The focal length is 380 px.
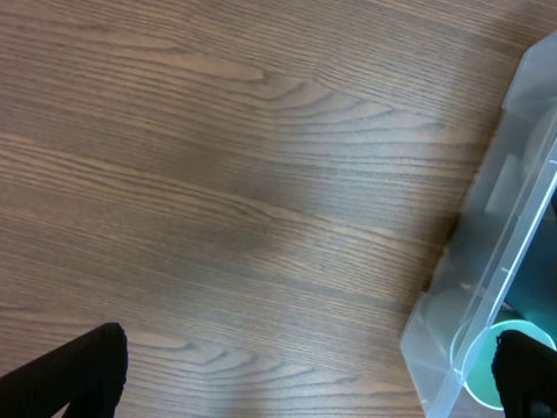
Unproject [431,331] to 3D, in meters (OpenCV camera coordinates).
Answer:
(0.143, 0.115, 0.339)

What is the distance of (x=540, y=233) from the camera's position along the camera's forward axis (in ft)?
0.872

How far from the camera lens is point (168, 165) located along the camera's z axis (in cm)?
38.1

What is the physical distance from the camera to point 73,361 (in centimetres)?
7.8

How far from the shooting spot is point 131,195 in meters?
0.387

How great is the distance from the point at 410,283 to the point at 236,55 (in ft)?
0.952

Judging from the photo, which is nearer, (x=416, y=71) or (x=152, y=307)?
(x=416, y=71)

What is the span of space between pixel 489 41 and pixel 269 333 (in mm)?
372

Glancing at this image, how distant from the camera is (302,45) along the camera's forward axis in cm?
36.1

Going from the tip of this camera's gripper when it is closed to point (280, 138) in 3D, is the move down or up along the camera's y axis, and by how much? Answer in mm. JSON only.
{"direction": "up", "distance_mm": 103}

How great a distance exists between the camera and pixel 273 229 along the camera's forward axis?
38.6 centimetres

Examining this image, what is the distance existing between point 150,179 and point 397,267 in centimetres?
26.6

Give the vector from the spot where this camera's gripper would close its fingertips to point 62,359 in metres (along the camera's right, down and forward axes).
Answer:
(-0.050, -0.005, -0.018)

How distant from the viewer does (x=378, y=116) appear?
1.203 ft

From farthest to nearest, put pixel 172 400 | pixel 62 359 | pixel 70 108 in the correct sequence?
pixel 172 400 → pixel 70 108 → pixel 62 359

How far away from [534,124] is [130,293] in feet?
1.335

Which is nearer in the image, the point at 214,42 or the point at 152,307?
the point at 214,42

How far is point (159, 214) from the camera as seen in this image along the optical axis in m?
0.388

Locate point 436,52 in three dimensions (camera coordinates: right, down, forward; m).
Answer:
(0.156, -0.154, 0.356)

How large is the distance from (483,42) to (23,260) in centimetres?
50.8

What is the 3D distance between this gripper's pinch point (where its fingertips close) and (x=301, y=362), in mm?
339

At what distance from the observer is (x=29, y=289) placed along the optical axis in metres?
0.405

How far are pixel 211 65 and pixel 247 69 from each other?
3.4cm

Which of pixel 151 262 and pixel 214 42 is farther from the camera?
pixel 151 262

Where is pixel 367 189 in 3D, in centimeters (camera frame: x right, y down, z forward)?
(9.1, -1.9, 37.7)

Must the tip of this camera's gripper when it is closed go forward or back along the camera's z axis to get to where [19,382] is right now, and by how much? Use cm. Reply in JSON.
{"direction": "back", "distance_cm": 2.7}

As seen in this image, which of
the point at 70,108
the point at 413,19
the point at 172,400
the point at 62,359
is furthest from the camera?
the point at 172,400
